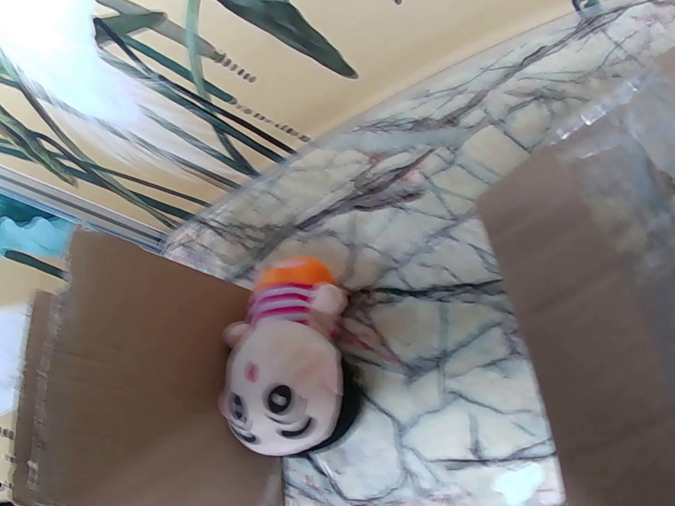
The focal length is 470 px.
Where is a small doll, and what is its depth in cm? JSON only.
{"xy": [290, 398], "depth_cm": 32.3}
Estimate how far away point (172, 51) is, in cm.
44.4
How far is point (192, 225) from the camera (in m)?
0.73
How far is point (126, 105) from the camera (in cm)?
52.6
